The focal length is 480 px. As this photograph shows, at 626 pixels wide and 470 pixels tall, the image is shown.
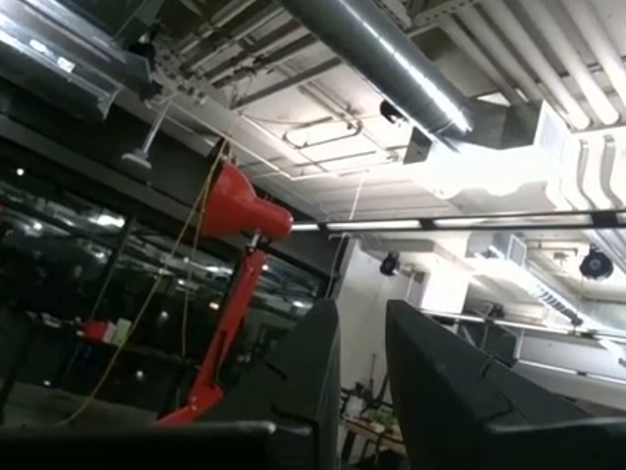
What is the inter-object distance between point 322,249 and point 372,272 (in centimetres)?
64.7

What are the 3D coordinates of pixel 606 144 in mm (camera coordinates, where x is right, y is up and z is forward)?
(1736, 538, 2770)

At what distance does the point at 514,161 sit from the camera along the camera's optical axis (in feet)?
8.669

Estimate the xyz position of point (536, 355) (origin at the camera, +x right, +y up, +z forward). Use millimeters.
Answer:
(2527, -1358, 5319)

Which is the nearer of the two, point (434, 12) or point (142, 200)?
point (434, 12)

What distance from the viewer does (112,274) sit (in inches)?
177.00

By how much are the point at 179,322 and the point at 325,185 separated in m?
1.980

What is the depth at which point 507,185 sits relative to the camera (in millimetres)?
2891

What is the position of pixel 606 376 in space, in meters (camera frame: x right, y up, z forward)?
(3.060, -1.471, 4.876)

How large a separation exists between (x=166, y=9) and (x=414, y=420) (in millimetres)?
3711

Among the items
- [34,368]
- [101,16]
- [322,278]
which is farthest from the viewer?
[322,278]

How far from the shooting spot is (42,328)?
4134 millimetres

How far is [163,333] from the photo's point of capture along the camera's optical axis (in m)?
4.654

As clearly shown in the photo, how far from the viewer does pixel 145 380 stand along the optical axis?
4497mm

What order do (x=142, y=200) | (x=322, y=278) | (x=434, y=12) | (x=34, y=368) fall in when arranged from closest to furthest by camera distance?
1. (x=434, y=12)
2. (x=34, y=368)
3. (x=142, y=200)
4. (x=322, y=278)

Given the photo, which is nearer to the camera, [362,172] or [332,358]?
[332,358]

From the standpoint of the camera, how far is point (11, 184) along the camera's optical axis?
13.940 ft

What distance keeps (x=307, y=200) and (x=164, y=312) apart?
189.4cm

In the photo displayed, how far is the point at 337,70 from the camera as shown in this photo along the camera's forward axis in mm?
3296

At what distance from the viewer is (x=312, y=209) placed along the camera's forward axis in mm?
5457

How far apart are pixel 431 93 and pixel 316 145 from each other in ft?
6.247

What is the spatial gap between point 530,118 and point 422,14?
82.9 cm
